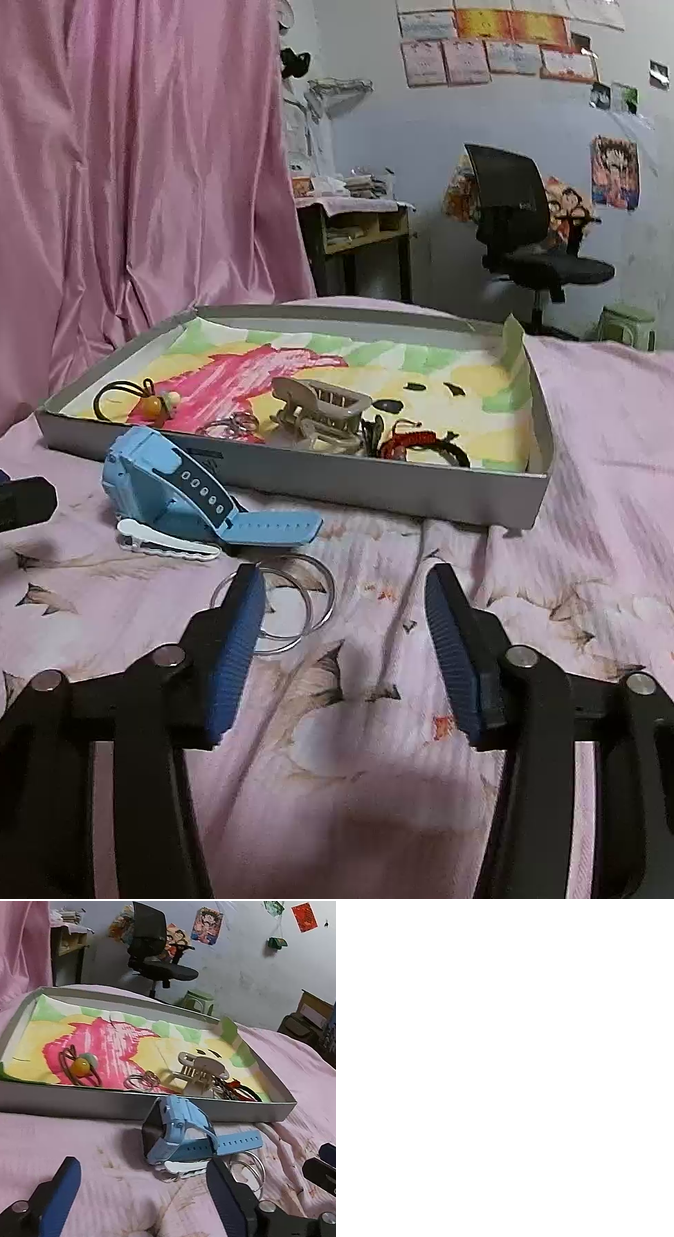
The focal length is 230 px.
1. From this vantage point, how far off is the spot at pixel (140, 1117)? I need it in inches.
About 7.6 in
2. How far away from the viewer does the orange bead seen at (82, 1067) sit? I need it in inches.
About 8.3 in
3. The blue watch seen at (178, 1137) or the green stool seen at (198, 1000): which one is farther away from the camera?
The green stool
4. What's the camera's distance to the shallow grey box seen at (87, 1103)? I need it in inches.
About 6.6 in
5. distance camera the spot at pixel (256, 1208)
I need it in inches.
About 2.7 in
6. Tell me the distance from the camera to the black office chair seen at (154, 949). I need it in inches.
About 65.0 in
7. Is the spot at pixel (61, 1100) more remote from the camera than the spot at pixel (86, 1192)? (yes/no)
Yes
